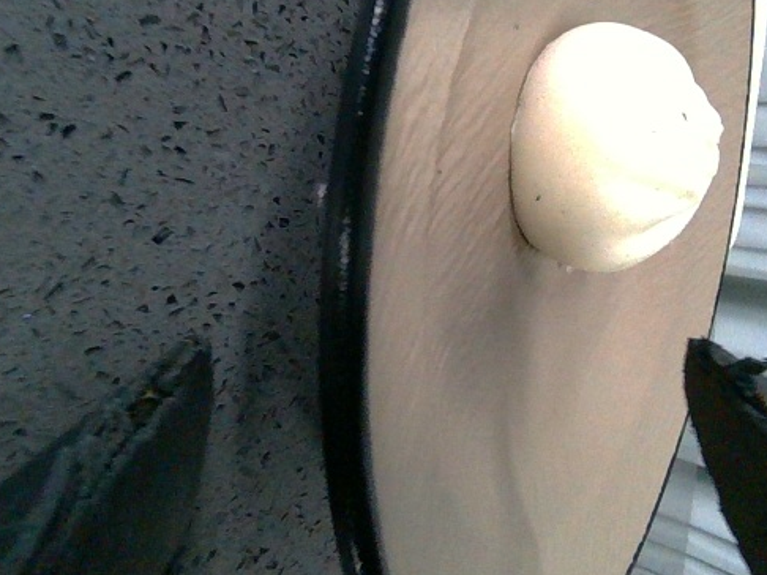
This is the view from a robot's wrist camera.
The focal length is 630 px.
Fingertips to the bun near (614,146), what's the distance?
5.8cm
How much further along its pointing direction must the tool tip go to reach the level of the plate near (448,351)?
2.2cm
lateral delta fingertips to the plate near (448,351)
right 0.5cm
